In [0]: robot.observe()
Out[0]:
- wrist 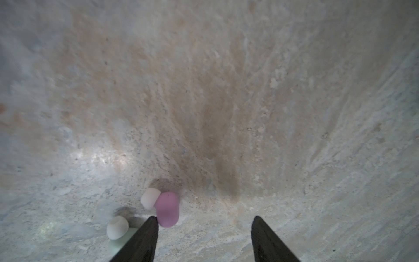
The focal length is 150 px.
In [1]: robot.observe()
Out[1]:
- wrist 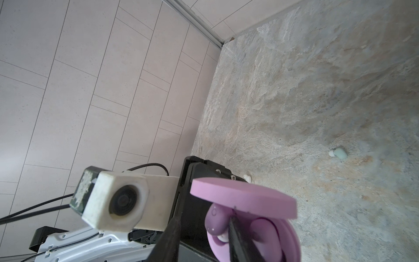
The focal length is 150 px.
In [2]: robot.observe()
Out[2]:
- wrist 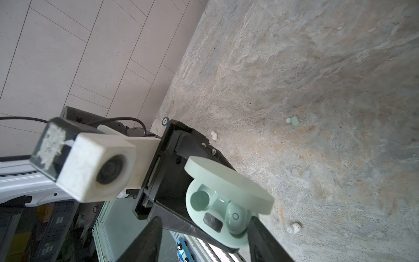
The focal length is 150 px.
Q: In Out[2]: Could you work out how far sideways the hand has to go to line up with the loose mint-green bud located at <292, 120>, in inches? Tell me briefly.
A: 8.4 inches to the right, roughly.
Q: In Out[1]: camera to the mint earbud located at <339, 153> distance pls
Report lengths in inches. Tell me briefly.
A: It's about 11.2 inches away.
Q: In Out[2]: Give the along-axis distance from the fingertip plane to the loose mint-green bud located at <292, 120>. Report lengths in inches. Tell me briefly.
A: Around 10.1 inches forward.
